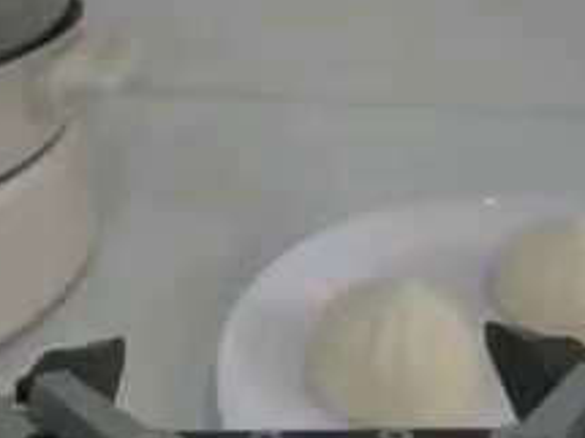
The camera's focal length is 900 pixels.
<question>Seen from the camera, which is farther off, the point at 74,134 or the point at 39,31? Answer in a sentence.</question>
<answer>In terms of distance to the camera, between the point at 74,134 and the point at 39,31 the larger belongs to the point at 74,134.</answer>
<question>Tell me how far it is between the point at 39,31 and the white plate seen at 268,338. Answer in a sentence.</question>
<answer>A straight line from the point at 39,31 to the white plate seen at 268,338 would be 18.3 cm long.</answer>
<question>If you measured from the camera, how much farther would the point at 240,210 be than the point at 246,390? Answer in a sentence.</question>
<answer>In this image, the point at 240,210 is behind the point at 246,390 by roughly 19.5 cm.</answer>
<question>Need depth of the white plate seen at 268,338 from the camera. Answer in a sentence.</question>
<answer>The white plate seen at 268,338 sits 43.4 cm from the camera.</answer>
